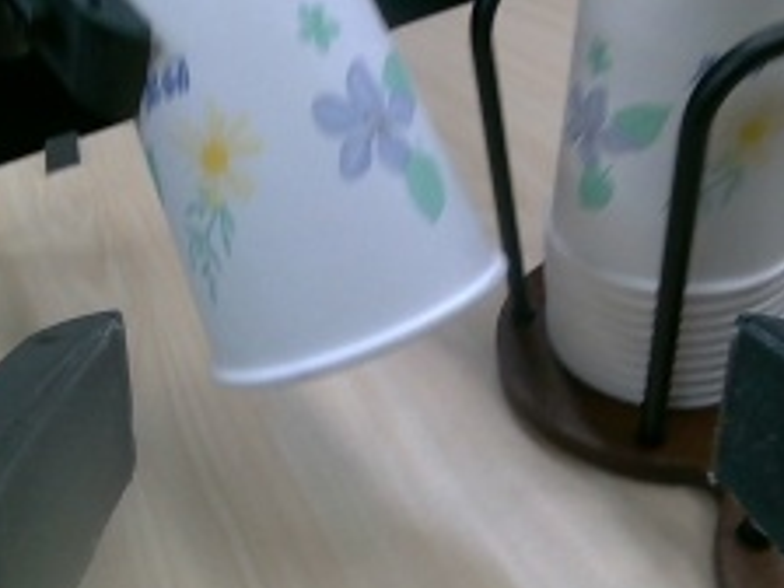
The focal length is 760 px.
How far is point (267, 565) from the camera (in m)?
0.220
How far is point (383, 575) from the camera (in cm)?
21.1
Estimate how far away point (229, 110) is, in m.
0.141
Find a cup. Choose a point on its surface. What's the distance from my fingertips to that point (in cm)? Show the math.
Where the fingertips would meet: at (415, 347), depth ≈ 11.2 cm
Cup: at (334, 243), depth ≈ 14.2 cm
Ahead = object depth − fingertip depth = 14.2 − 11.2 = 3.0 cm
Right of the fingertips ≈ -1.3 cm
Down from the fingertips ≈ -1.8 cm
Total distance = √(ahead² + right² + down²) = √(3.0² + (-1.3)² + (-1.8)²) = 3.7 cm
